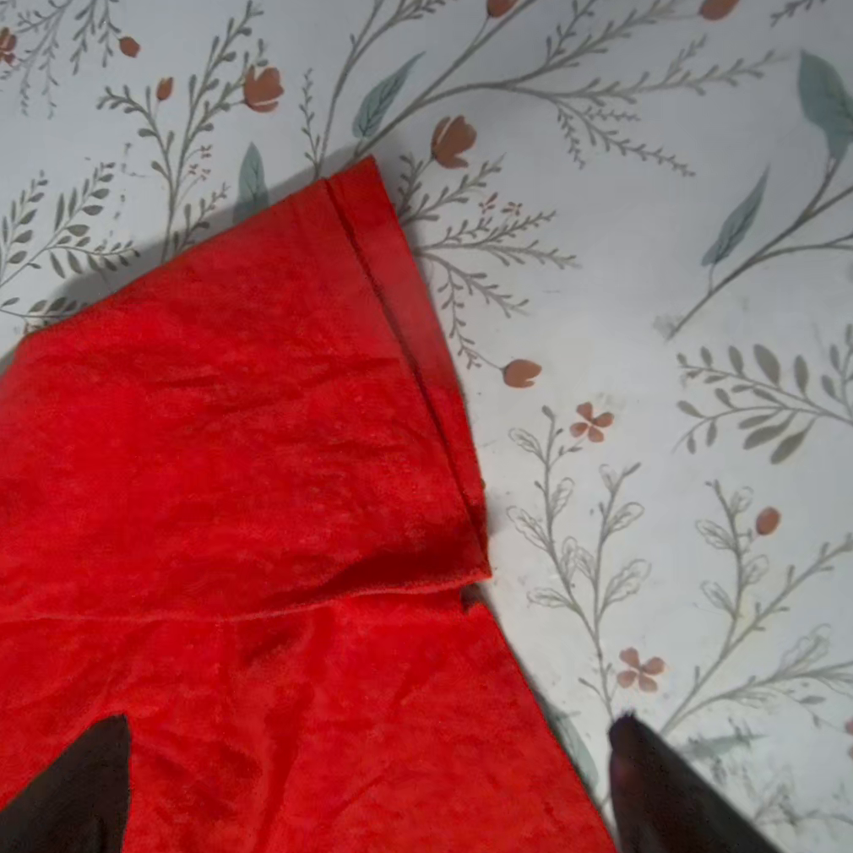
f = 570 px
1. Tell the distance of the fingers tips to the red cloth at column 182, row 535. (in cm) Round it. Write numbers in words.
fourteen centimetres
